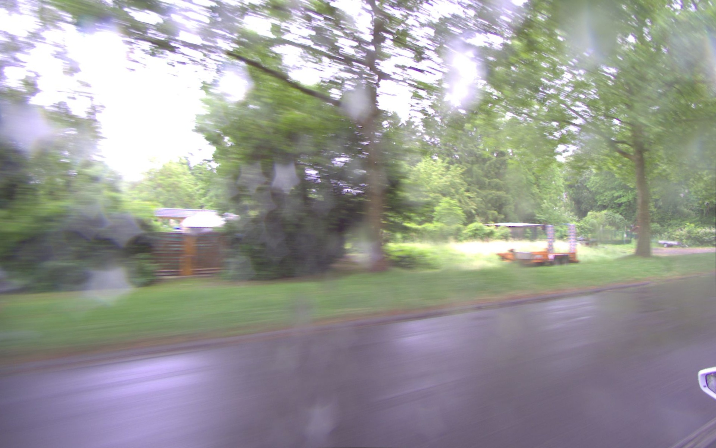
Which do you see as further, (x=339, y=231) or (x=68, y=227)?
(x=339, y=231)

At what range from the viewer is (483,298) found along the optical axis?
7.21m

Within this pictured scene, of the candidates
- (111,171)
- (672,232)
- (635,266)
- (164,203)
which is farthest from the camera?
(672,232)

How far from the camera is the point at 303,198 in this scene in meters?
16.7

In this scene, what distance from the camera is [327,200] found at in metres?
17.3

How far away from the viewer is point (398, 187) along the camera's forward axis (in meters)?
19.2

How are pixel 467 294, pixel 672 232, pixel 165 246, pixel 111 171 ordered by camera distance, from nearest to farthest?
pixel 467 294 → pixel 165 246 → pixel 111 171 → pixel 672 232

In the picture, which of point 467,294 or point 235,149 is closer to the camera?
point 467,294

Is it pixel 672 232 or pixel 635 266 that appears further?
pixel 672 232

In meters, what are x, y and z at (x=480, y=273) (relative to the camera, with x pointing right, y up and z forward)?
(3.00, -1.12, 9.17)

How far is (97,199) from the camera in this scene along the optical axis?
1424 cm

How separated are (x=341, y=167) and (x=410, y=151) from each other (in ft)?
16.9

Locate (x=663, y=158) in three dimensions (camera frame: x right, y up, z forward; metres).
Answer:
(22.42, 4.85, 27.15)

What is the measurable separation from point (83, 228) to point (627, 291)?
1818 cm

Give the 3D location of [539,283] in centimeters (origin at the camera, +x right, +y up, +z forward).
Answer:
(412, -125, 848)

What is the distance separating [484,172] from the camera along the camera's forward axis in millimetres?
50272

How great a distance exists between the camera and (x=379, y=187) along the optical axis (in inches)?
428

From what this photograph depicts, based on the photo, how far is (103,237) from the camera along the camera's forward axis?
14.4 m

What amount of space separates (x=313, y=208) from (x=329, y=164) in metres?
3.71

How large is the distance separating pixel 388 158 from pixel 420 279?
39.6 ft

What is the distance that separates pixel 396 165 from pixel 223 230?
28.5 ft

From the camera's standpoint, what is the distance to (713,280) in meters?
10.2

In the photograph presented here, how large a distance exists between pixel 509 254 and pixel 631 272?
37.2ft
